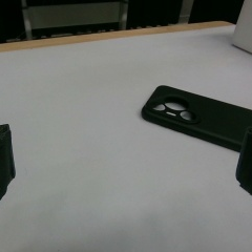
Is the black phone case near <218, 118> more in the foreground than pixel <103, 227>? Reply YES or NO. Answer: NO
Could you tell me how far apart the black phone case near <218, 118> and pixel <165, 241> really are (cm)? Answer: 15.9cm
Where along the depth axis is pixel <131, 180>, counting from the camera (cm)? Answer: 19.9cm
the depth at pixel <165, 241> (cm)? Answer: 16.2cm
